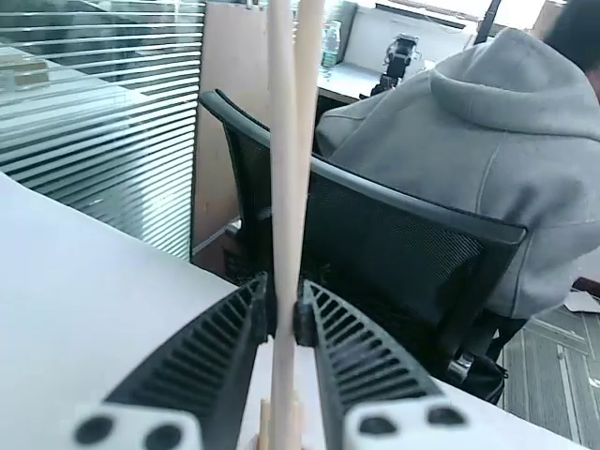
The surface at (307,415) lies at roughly 40 centimetres from the camera.
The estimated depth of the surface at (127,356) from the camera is 44 centimetres.
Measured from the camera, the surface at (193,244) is 143 centimetres away.
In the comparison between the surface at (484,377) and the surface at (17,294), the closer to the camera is the surface at (17,294).
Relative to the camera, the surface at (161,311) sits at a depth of 49 centimetres.
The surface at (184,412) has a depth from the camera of 8 centimetres.
